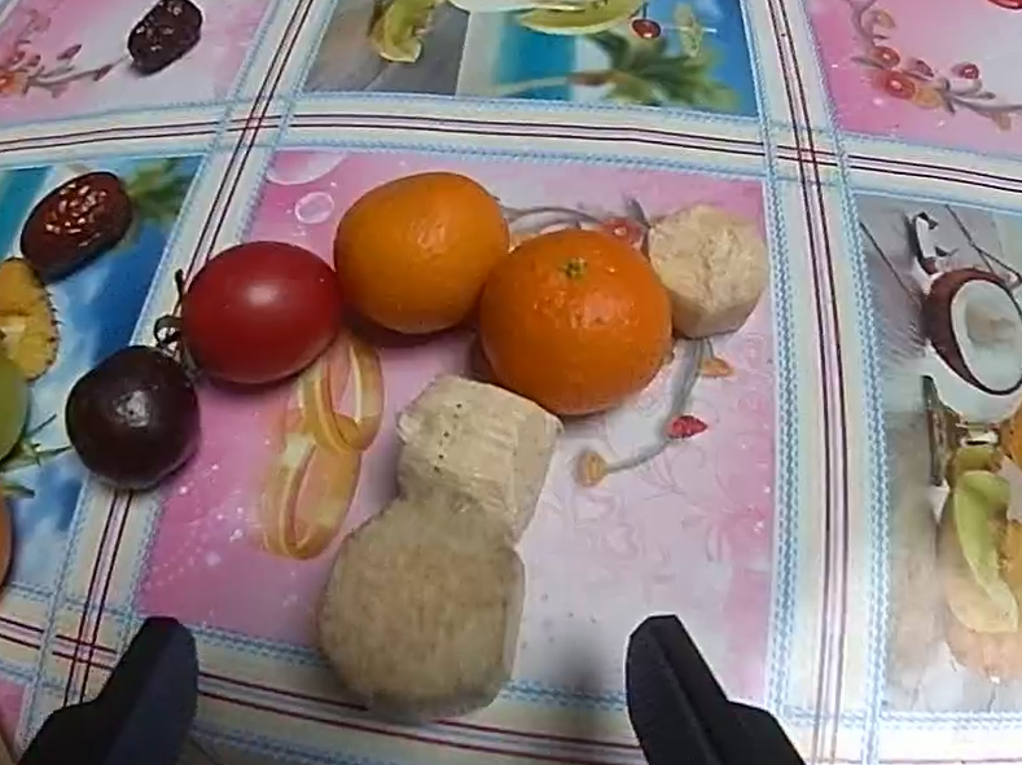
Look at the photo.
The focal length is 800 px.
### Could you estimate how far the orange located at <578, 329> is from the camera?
13.4 centimetres.

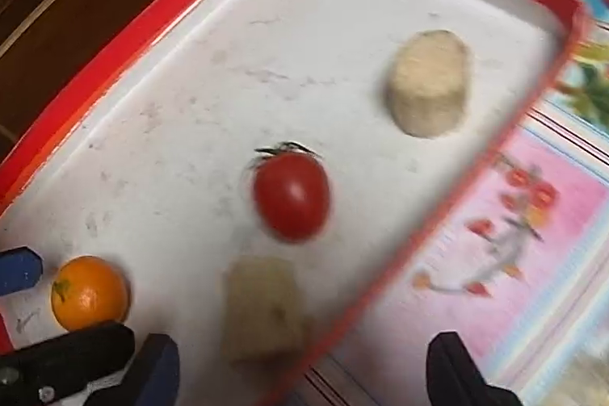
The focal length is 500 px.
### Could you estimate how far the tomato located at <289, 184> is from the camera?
18.1 centimetres.

